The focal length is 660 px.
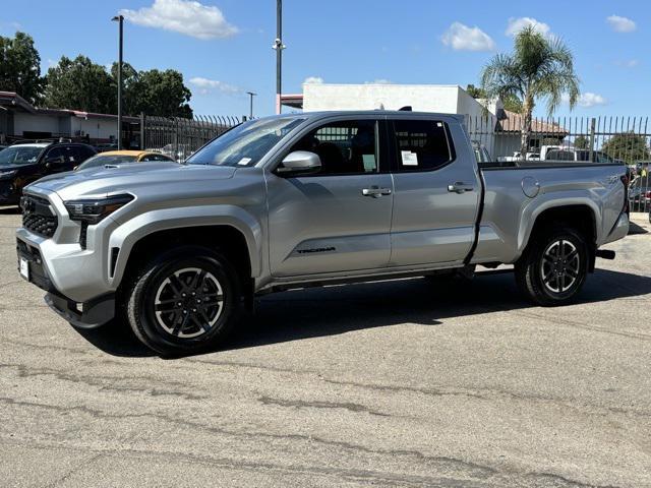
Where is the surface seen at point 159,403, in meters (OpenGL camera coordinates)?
(-1.10, -1.05, -4.35)

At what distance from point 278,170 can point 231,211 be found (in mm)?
564

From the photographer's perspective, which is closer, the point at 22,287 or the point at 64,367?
the point at 64,367

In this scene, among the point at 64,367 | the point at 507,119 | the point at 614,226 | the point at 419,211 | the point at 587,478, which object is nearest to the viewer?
the point at 587,478

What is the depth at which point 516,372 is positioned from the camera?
508cm

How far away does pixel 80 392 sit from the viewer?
450 cm

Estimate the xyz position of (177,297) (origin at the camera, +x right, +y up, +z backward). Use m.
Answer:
(-1.16, -0.42, -5.17)

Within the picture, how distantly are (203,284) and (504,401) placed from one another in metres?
2.42

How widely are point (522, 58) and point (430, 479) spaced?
72.9 ft

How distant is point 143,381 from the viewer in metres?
4.74

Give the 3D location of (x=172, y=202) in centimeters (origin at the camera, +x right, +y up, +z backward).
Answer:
(-117, 32, -505)

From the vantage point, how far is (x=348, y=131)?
6023 mm

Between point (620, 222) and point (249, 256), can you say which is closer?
point (249, 256)

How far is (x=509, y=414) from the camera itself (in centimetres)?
429

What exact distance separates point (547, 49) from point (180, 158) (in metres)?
13.3

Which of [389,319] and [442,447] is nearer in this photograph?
[442,447]

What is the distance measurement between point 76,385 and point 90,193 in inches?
54.5

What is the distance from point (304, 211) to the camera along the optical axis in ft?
18.3

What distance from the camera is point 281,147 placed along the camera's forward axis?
18.4ft

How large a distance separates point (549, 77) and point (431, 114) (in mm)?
18809

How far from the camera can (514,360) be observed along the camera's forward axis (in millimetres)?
5379

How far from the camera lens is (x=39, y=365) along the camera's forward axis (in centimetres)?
503

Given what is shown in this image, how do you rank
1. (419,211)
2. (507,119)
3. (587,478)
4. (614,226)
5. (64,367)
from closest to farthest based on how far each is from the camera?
(587,478) < (64,367) < (419,211) < (614,226) < (507,119)
